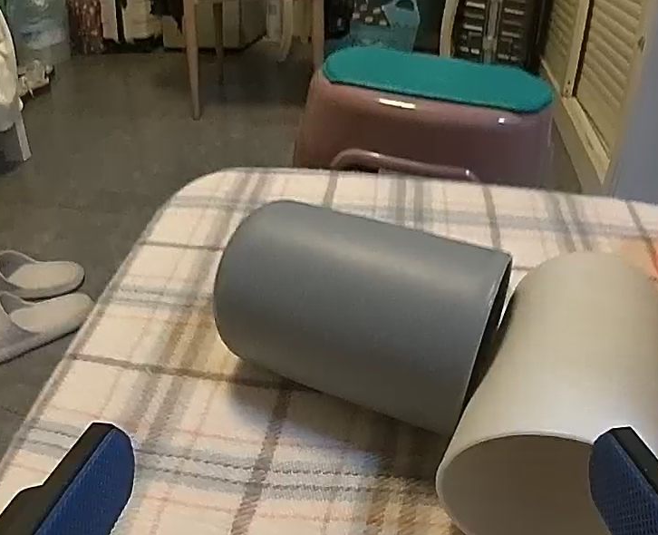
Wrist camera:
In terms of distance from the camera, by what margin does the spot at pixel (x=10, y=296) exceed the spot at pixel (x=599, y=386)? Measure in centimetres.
approximately 81.1 cm

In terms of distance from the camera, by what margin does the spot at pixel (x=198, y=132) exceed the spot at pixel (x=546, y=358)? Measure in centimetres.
approximately 152.6 cm

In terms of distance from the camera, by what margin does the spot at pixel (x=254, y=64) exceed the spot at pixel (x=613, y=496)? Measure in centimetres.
approximately 213.7 cm

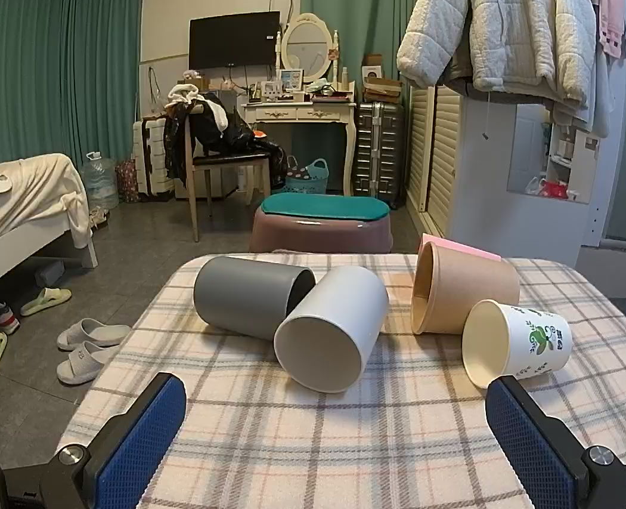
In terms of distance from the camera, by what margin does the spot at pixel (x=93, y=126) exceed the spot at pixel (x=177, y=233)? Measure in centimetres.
approximately 87.5 cm

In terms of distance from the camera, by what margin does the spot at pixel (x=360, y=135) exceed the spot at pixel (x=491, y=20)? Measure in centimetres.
approximately 149.2 cm

